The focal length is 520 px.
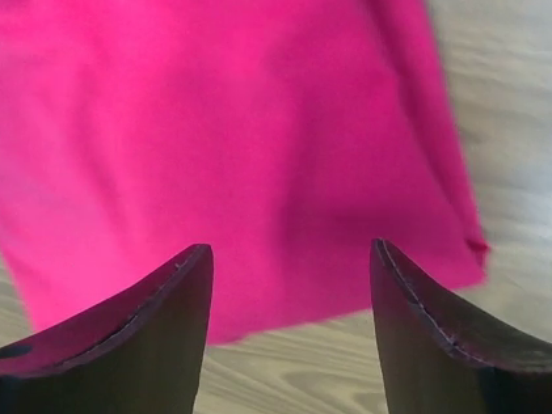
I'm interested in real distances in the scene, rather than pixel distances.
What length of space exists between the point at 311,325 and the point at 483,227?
0.296 feet

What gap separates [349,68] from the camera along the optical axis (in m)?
0.171

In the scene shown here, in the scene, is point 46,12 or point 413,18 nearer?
point 413,18

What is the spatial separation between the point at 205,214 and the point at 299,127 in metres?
0.053

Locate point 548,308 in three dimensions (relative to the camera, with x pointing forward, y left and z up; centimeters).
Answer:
(19.5, -10.6, -3.9)

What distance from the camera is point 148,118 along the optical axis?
20.2cm

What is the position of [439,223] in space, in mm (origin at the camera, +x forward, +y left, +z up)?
(181, -58, -6)

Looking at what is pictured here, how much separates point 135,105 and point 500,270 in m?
0.155

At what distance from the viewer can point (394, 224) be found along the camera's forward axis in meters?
0.185

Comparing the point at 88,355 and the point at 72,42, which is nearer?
the point at 88,355

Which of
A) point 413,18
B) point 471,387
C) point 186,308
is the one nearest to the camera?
point 471,387

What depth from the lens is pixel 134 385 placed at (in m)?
0.086

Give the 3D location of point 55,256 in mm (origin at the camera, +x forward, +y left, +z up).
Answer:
(252, 104, -23)

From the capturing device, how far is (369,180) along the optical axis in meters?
0.182

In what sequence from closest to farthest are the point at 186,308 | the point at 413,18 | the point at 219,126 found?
the point at 186,308 < the point at 413,18 < the point at 219,126

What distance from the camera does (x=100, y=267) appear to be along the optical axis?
244 mm

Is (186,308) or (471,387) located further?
(186,308)

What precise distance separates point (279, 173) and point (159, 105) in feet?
0.178

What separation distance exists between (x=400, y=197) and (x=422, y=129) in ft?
0.082

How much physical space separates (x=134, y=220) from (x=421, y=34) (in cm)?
13.5

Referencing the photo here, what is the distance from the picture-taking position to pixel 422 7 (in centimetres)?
16.4

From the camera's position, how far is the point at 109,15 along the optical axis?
195 millimetres

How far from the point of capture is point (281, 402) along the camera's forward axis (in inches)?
10.38
